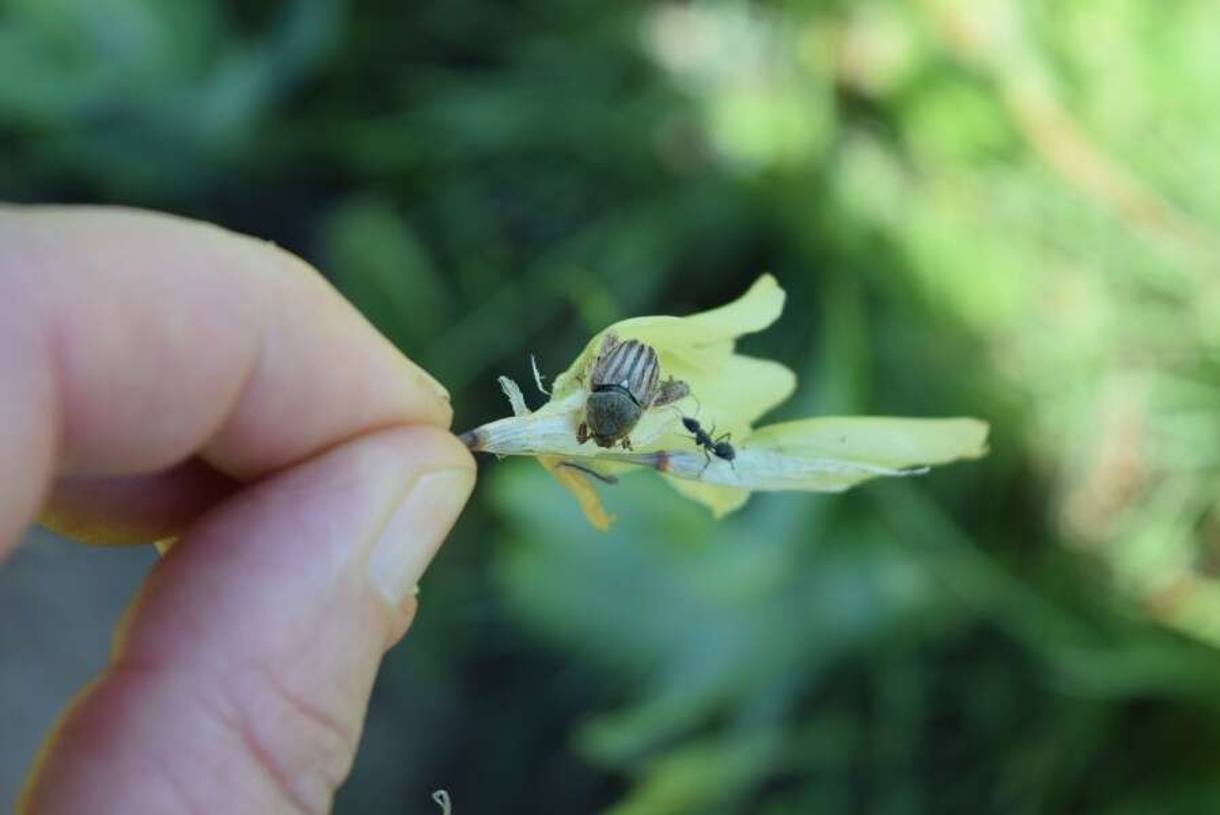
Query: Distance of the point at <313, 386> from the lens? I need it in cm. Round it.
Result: The camera is 14 centimetres from the point at <313, 386>.
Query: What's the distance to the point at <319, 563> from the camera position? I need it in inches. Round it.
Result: Around 5 inches.
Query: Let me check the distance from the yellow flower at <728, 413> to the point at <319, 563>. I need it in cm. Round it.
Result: Just about 3 centimetres.
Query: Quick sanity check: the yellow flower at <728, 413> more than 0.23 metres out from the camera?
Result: No
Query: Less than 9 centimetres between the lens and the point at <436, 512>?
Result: No
